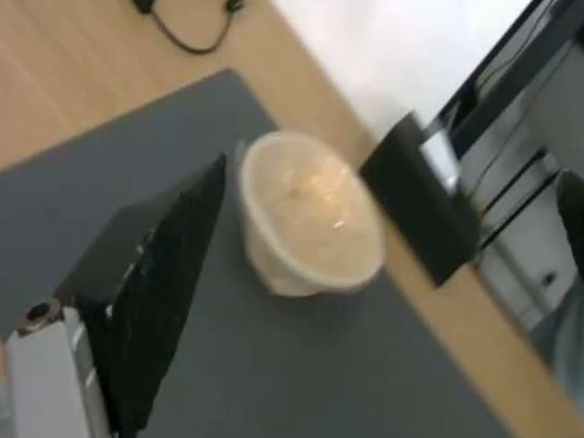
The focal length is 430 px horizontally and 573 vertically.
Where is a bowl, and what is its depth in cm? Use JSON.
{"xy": [312, 211], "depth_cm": 51.2}
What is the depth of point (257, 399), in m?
0.367
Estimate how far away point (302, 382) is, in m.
0.411
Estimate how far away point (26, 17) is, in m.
0.399
